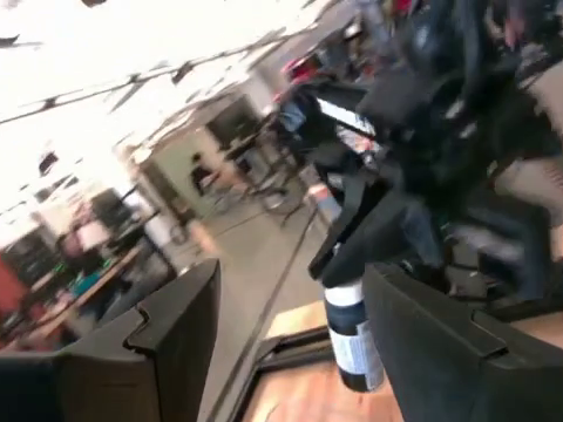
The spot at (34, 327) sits 3.06 m from the camera.
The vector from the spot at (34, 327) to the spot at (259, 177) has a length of 3.14 m.
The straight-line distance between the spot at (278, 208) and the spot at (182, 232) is 1.26 m.
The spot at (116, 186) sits 4.45 m from the camera.
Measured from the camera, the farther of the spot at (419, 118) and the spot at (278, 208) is the spot at (278, 208).
